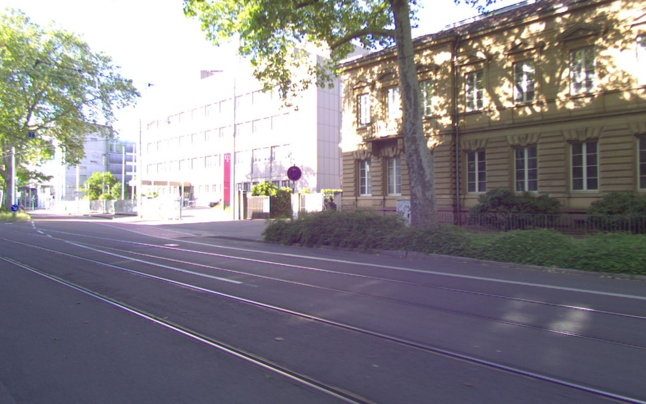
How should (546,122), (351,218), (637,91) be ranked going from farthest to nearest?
1. (546,122)
2. (637,91)
3. (351,218)

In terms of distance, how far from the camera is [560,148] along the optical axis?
20318mm

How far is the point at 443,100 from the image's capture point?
23732mm

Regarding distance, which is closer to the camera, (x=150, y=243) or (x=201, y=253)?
(x=201, y=253)

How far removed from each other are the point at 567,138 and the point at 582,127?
29.4 inches

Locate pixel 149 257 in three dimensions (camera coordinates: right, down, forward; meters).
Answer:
(-4.15, 1.30, 10.27)

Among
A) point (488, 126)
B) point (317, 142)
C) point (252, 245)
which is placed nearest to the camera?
point (252, 245)

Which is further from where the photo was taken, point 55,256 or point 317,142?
point 317,142

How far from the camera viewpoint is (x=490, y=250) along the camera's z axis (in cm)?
1107

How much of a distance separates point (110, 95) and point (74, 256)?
5015 cm

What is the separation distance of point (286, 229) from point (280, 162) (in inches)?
1959

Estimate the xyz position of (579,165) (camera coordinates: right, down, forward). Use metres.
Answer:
(13.55, -1.85, 23.26)

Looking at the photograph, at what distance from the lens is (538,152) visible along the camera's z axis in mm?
22673

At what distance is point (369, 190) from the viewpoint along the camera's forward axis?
2767 centimetres

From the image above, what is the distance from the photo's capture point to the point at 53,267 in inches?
351

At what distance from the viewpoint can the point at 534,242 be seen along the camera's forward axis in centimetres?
1057

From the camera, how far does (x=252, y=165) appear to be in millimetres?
69981

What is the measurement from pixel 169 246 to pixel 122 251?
60.0 inches

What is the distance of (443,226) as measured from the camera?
1236cm

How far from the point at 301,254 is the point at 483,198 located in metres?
14.9

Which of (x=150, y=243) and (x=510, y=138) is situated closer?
(x=150, y=243)

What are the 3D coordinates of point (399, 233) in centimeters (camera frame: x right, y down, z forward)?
(229, 91, 1299)

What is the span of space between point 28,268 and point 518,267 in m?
10.2
